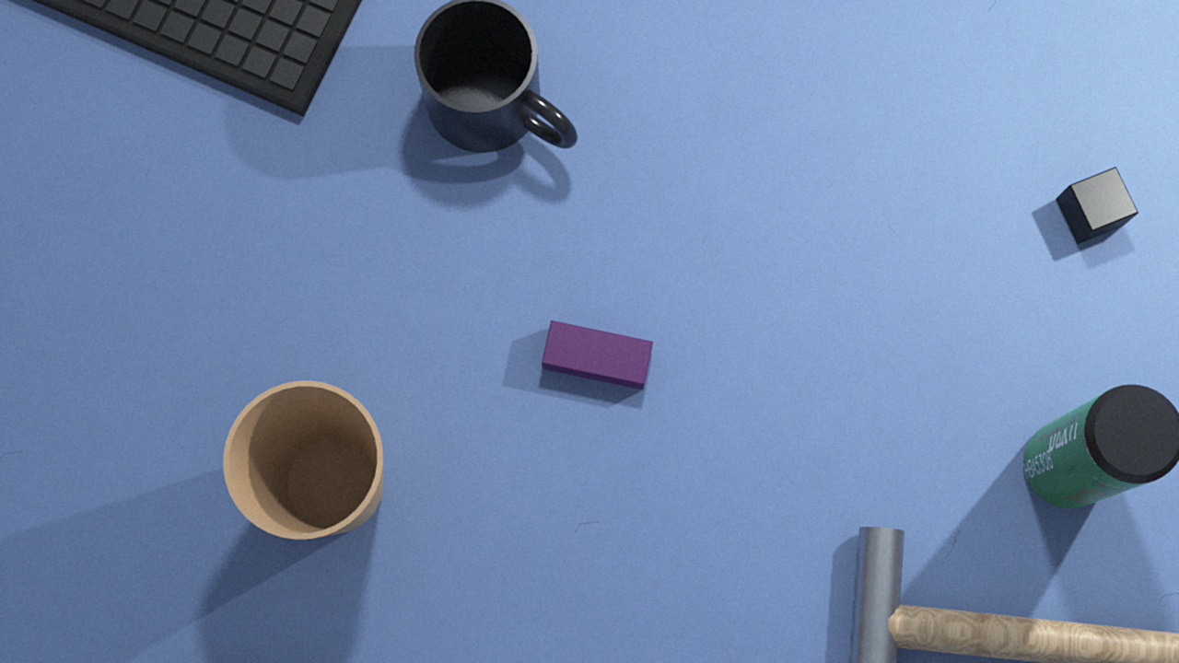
closest to lens, the can at x=1103, y=447 or the spot at x=139, y=267:
the can at x=1103, y=447
depth to the spot at x=448, y=35:
1035 mm
lens-to-spot at x=991, y=305 distance:
1041 mm
estimated depth of the spot at x=553, y=425:
1024 mm
depth to the block at x=1096, y=205:
1021 mm
measured depth of the cup at x=305, y=461:
1014 mm
